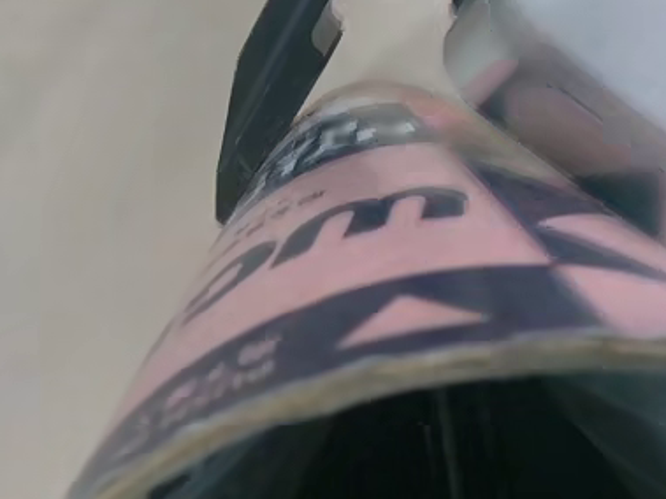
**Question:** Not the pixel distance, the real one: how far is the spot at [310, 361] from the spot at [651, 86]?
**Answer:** Around 3.8 cm

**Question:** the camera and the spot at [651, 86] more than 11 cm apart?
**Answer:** No

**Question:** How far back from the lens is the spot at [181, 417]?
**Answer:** Around 4.9 cm

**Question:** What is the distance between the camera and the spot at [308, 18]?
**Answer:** Around 13.4 cm

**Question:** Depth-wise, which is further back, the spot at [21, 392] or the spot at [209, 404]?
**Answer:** The spot at [21, 392]

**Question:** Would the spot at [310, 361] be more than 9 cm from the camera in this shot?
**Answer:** No

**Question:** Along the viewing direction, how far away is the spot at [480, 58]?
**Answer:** Around 7.4 cm

